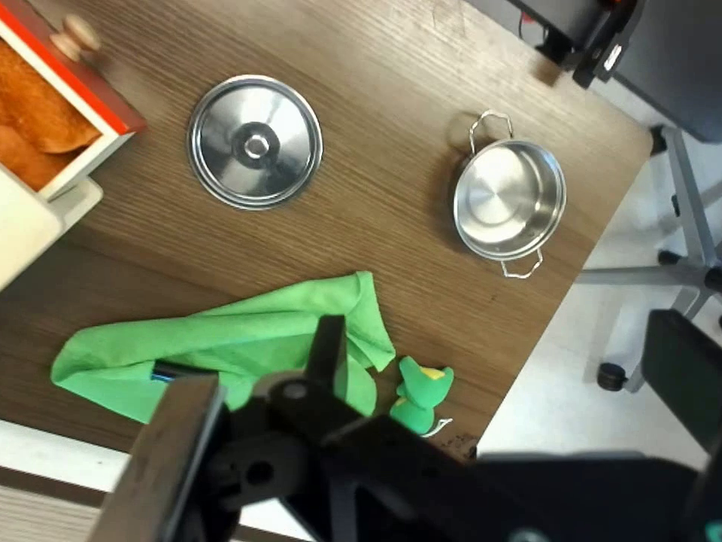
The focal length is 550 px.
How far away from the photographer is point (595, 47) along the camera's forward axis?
0.427 m

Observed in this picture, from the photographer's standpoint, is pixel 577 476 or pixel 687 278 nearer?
pixel 577 476

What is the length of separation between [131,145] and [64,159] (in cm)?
6.9

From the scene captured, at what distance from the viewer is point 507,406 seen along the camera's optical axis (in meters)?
1.531

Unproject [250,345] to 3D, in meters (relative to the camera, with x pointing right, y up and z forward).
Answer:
(-0.090, -0.062, 0.462)

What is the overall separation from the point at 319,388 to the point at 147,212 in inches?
14.03

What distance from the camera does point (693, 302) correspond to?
4.419 feet

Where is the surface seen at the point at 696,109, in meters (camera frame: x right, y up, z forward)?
(0.306, 0.147, 0.481)

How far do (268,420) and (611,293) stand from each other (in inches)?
60.68

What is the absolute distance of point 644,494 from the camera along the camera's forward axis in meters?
0.086

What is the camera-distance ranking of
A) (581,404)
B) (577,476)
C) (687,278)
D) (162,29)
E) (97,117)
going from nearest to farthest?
(577,476) < (97,117) < (162,29) < (687,278) < (581,404)

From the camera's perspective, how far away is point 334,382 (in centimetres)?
12.2

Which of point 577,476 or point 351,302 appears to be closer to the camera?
point 577,476

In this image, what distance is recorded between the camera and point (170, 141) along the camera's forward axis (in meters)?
0.423

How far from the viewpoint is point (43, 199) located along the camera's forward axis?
0.327 meters

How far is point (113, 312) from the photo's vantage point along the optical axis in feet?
1.479

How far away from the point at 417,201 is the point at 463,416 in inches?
9.32

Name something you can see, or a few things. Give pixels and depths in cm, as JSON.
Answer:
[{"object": "silver lid", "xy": [255, 143], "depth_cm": 42.8}, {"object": "green plush toy", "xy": [426, 385], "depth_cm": 51.2}, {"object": "bright green cloth", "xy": [240, 339], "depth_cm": 44.2}, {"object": "silver pot", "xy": [509, 200], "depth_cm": 47.8}]
